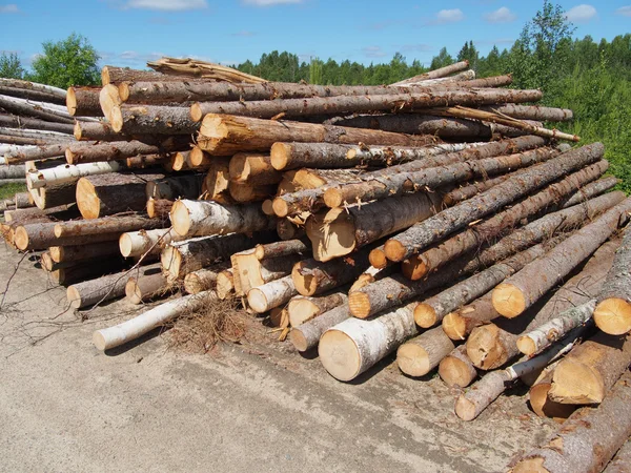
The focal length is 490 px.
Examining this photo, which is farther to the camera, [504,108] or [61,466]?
[504,108]

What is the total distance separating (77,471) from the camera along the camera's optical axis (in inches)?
150

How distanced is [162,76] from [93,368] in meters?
3.82

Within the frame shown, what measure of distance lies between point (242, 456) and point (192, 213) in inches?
101

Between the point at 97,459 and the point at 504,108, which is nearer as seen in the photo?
the point at 97,459

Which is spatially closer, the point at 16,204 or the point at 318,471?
the point at 318,471

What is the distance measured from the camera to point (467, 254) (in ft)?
18.6

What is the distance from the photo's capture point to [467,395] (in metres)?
4.38

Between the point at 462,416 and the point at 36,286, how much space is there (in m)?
6.12

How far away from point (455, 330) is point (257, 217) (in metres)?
2.65

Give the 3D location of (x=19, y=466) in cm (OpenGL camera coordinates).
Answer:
(-230, -179, -385)

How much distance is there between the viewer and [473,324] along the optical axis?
15.8 ft

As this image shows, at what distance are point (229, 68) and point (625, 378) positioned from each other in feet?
20.9

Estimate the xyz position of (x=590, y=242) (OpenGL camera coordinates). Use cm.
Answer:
(325, -7, -584)

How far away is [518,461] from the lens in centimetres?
348

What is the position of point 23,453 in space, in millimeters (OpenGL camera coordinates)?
(-2351, -1749, -3982)

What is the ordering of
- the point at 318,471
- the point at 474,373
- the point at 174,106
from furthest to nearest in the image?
1. the point at 174,106
2. the point at 474,373
3. the point at 318,471

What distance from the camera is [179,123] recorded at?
5.50m

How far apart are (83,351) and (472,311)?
421 centimetres

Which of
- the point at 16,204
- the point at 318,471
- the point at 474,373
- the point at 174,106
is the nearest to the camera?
the point at 318,471

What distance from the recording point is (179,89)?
18.3ft

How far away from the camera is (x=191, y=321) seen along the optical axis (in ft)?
19.1

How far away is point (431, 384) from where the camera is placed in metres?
4.89
